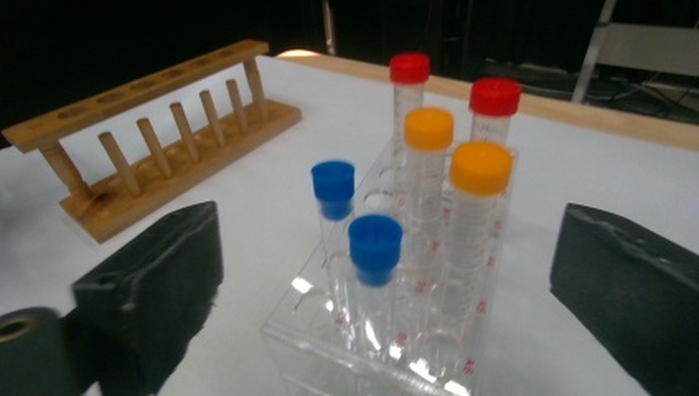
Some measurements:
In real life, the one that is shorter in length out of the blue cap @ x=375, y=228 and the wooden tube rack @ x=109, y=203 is the blue cap.
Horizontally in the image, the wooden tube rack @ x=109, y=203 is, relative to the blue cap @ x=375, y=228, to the left.
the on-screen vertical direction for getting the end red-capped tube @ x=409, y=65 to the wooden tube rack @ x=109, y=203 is down
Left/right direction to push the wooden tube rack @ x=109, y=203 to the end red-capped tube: right.
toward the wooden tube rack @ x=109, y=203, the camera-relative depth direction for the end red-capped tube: farther
